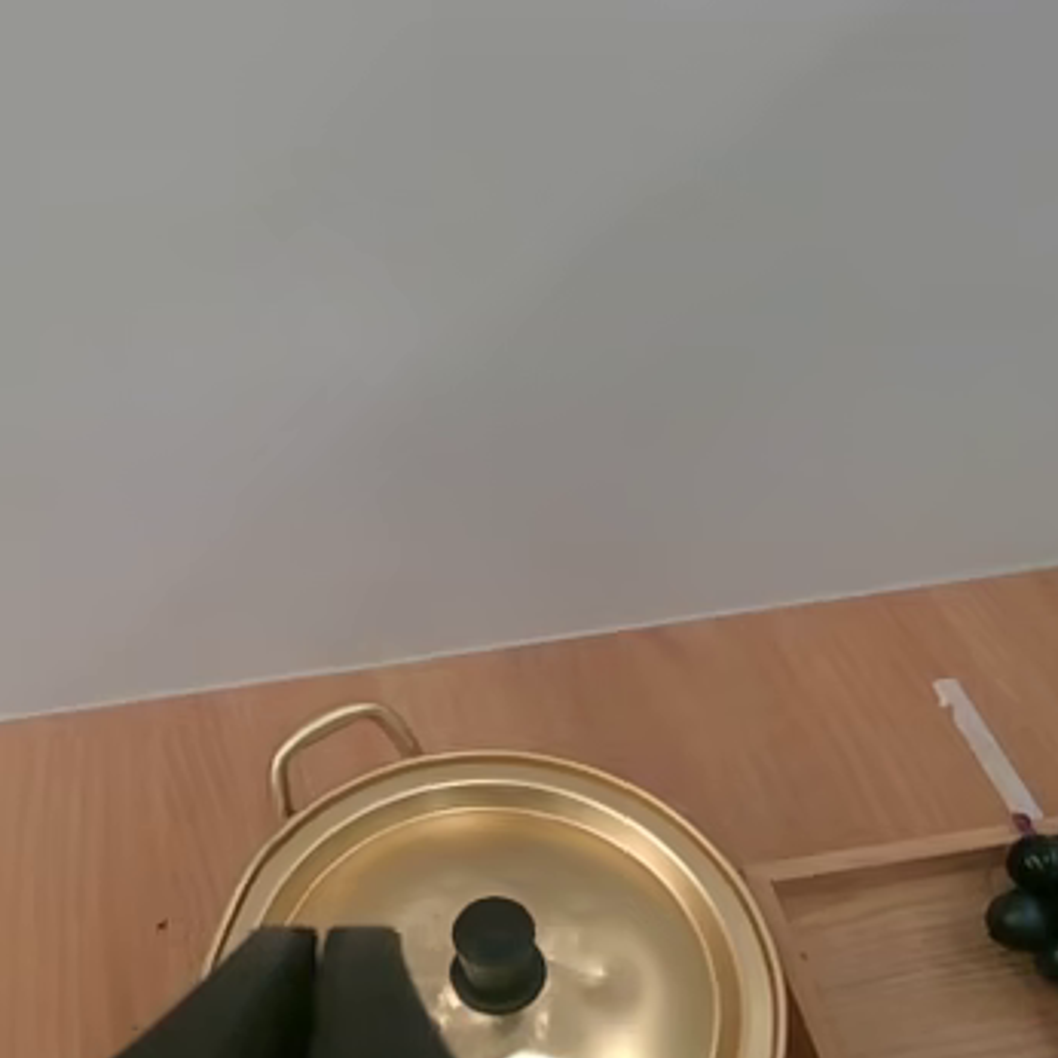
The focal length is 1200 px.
Do you know how wide the lid knob is? -> I'd put it at 1.0 inches.
what's the real distance the pot at pixel 591,955 to the lid knob at pixel 496,970 -> ~1.6 inches
Give me the range from the camera to the pot at pixel 591,955. -> Somewhere near 14.1 inches.
